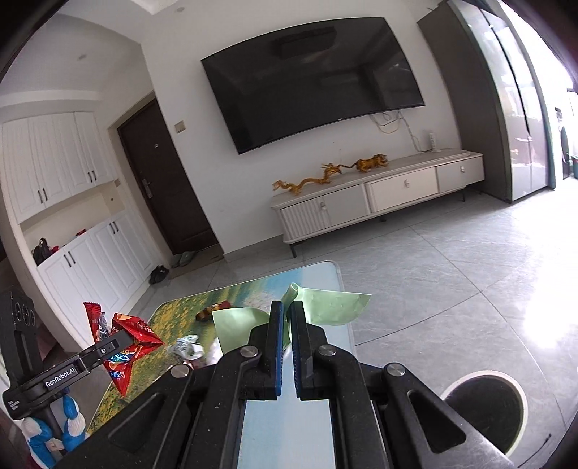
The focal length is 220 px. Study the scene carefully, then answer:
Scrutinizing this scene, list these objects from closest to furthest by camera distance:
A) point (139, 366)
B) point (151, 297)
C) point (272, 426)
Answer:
point (272, 426) → point (139, 366) → point (151, 297)

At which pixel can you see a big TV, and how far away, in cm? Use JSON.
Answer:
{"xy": [311, 83], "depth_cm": 126.6}

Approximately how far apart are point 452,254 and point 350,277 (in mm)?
626

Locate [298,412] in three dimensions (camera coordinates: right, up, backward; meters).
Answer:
(0.018, -0.212, -0.237)

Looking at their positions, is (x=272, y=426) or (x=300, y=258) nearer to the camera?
(x=272, y=426)

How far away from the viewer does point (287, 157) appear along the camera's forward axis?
1557 mm

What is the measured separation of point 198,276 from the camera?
6.509 ft

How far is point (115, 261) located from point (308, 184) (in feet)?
6.747

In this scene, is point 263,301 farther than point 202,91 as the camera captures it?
No

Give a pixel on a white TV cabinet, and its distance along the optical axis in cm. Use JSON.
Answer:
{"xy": [379, 202], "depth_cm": 143.3}

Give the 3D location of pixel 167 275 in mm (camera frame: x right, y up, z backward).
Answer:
(-1398, -289, -2360)

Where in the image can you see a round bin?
[484,411]

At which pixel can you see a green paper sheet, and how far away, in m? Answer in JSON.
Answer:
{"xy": [332, 307], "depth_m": 0.150}

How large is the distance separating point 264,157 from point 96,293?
193.9 centimetres

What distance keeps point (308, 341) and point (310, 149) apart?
165.2cm

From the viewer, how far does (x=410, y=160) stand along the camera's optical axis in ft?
4.641

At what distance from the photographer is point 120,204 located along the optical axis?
6.986 feet

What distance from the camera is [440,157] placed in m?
1.274

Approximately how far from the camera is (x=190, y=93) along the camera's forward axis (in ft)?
4.380

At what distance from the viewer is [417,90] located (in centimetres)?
120.8

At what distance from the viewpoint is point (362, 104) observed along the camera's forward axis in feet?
4.360
